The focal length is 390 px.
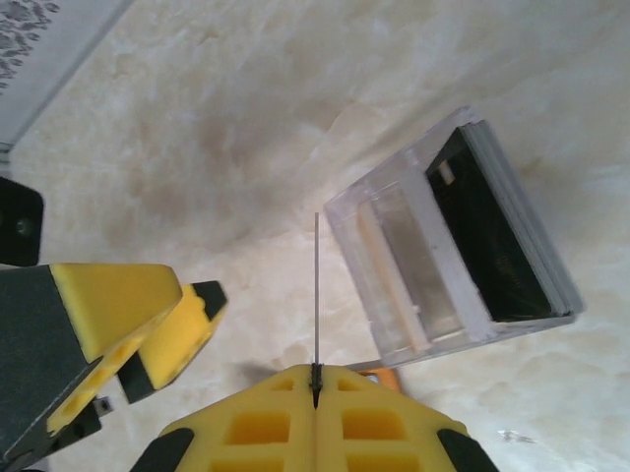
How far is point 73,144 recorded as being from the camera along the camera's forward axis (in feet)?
1.726

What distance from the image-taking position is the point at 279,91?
0.317 metres

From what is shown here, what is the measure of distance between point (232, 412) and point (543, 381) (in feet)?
0.674

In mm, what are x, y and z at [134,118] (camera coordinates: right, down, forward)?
(-207, -140, 440)

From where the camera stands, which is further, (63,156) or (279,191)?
(63,156)

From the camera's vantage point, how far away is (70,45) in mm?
517

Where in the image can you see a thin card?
[317,284]

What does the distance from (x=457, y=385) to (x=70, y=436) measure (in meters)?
0.206

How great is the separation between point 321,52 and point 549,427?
0.288m

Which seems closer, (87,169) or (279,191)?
(279,191)

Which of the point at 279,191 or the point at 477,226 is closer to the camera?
the point at 477,226

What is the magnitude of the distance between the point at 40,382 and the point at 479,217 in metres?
0.173

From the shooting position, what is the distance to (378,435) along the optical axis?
0.072 meters

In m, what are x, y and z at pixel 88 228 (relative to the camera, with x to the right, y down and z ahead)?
(-0.298, -0.015, 0.504)

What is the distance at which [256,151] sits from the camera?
33.2 cm

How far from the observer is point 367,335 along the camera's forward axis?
0.896 feet

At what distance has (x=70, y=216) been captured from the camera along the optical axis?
53.3 cm

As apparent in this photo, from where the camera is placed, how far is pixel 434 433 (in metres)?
0.061
